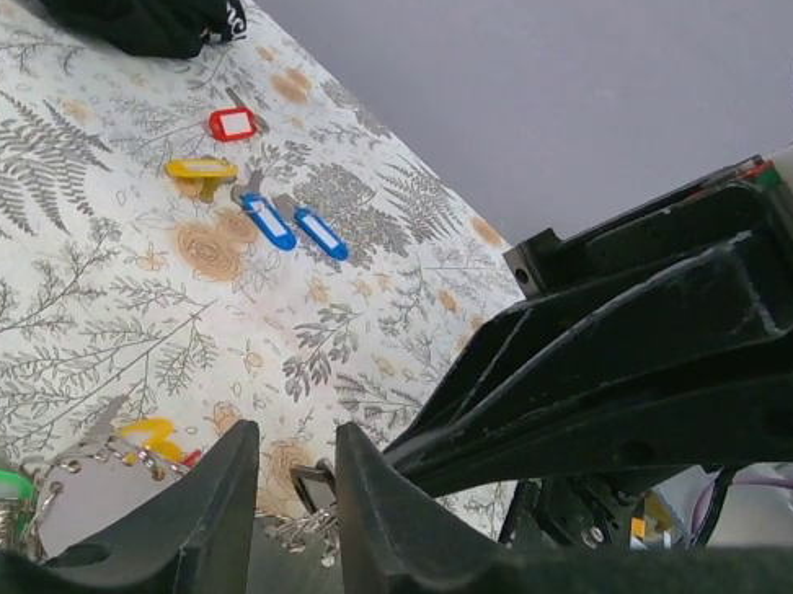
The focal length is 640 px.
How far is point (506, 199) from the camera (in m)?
0.696
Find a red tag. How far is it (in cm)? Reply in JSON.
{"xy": [230, 123], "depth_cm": 45.8}
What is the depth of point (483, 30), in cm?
63.7
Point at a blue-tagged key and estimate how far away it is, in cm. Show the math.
Location: (307, 217)
Opposite edges: (298, 209), (346, 258)
Span in the image = sqrt((346 - 298)^2 + (258 - 209)^2) = 69 px
Actual span ≈ 4.8 cm
Distance = focal length * actual span / span in the image = 640 * 4.8 / 69 = 44.5 cm
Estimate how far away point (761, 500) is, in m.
0.588
